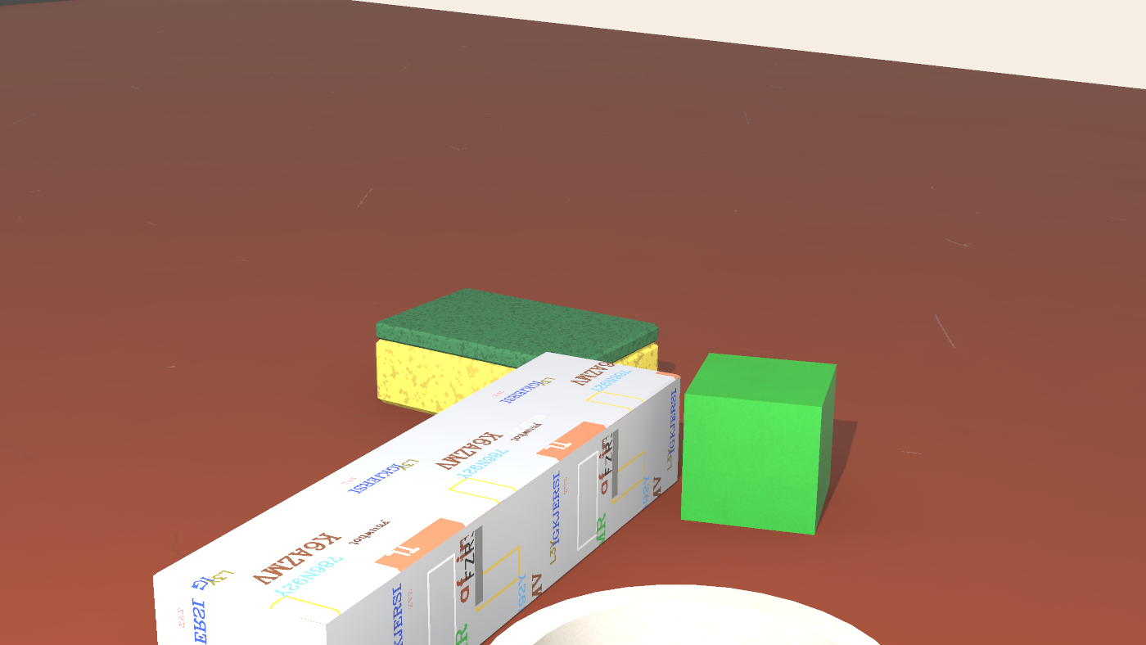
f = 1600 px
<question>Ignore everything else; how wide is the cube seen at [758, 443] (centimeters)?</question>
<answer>Around 4.4 centimeters, I'd say.</answer>
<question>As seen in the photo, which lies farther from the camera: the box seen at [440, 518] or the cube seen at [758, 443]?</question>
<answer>It would be the cube.</answer>
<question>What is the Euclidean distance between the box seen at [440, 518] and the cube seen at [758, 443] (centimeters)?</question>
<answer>About 11.5 centimeters.</answer>
